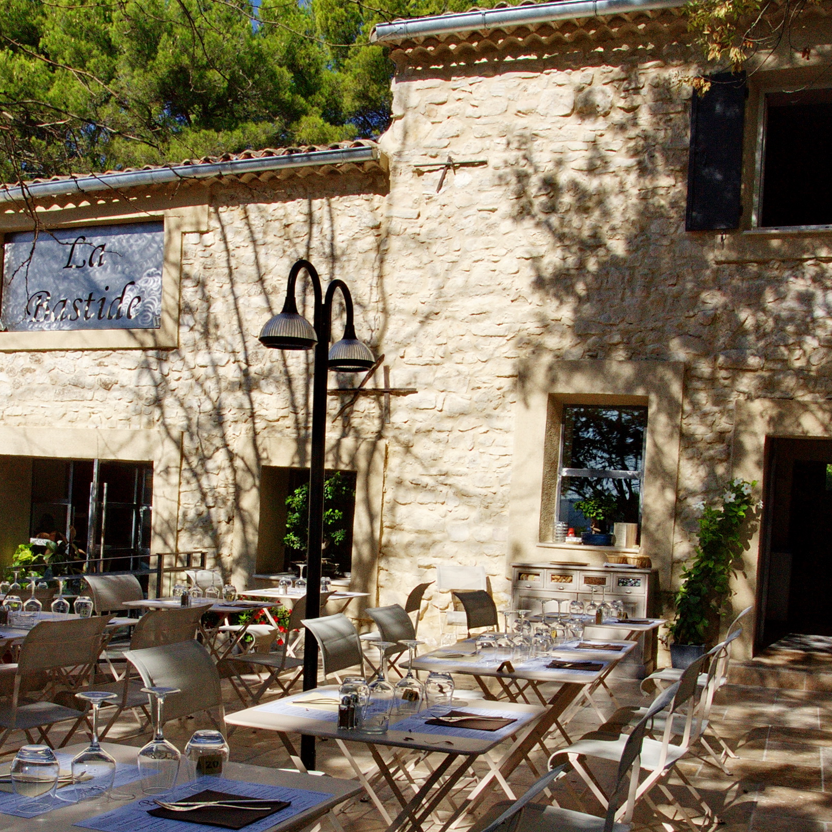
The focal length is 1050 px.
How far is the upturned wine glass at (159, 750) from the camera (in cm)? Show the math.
Edge pixels: (159, 686), (159, 792)
Physical span ~ 26.3 cm
Span in pixels = 792 - 686 = 106 px
Depth = focal length * physical span / span in pixels = 1050 * 26.3 / 106 = 260.5 cm
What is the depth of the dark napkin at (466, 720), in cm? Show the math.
Edge pixels: (429, 717), (508, 726)
Physical span ~ 24.9 cm
Span in pixels = sqrt((508 - 429)**2 + (726 - 717)**2) = 80 px
Depth = focal length * physical span / span in pixels = 1050 * 24.9 / 80 = 326.8 cm
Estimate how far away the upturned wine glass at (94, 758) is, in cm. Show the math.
Edge pixels: (93, 690), (93, 796)
Physical span ~ 25.8 cm
Span in pixels = 796 - 690 = 106 px
Depth = focal length * physical span / span in pixels = 1050 * 25.8 / 106 = 255.6 cm
